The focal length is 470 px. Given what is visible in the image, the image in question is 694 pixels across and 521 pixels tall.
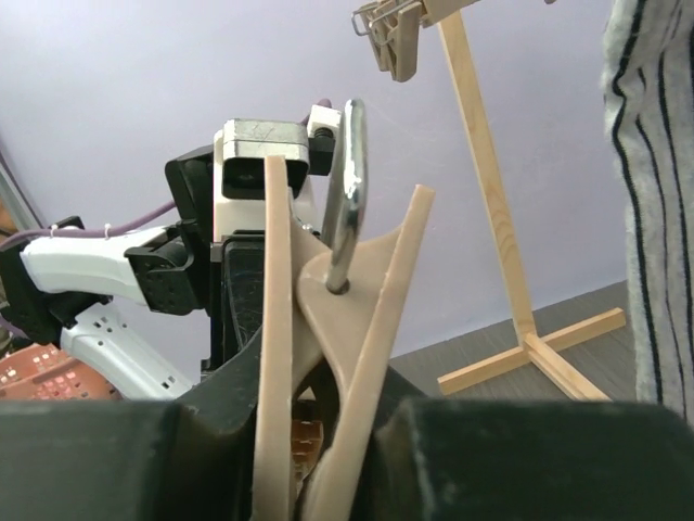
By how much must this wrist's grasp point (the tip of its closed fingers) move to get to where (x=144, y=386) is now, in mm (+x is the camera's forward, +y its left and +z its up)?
(339, 205, -116)

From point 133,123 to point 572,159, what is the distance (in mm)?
680

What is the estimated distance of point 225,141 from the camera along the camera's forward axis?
8.79 inches

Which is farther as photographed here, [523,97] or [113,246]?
[523,97]

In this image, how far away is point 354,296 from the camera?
0.09 m

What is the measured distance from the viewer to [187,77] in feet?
2.20

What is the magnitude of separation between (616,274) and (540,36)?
419 millimetres

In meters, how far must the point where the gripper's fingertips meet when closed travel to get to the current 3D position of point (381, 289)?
0.06

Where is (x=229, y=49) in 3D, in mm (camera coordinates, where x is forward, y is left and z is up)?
(664, 169, 302)

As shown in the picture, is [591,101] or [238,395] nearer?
[238,395]

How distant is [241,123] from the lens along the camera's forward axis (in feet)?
0.74

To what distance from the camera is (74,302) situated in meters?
0.49

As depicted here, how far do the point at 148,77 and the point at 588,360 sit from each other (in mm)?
726

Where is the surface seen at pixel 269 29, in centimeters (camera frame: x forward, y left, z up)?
(65.9, 11.1, 32.6)

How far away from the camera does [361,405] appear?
0.237ft

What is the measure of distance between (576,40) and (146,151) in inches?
25.82

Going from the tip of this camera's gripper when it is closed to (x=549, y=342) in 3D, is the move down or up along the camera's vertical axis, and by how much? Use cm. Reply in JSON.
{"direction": "down", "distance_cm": 9.3}

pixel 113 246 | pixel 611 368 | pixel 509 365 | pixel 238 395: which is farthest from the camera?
pixel 509 365

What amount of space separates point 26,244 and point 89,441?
528 millimetres

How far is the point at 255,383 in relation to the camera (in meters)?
0.09

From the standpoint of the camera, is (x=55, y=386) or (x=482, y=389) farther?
(x=55, y=386)

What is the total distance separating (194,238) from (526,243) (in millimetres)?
619

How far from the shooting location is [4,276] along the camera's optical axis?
465mm

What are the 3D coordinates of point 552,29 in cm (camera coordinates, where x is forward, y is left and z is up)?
(69.0, -29.3, 33.0)

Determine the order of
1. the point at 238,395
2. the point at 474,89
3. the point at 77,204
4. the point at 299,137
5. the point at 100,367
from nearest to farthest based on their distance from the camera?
the point at 238,395, the point at 299,137, the point at 100,367, the point at 474,89, the point at 77,204

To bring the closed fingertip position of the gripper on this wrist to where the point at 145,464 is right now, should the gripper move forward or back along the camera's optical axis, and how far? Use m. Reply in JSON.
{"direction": "back", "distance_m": 0.116}

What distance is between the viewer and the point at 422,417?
3.4cm
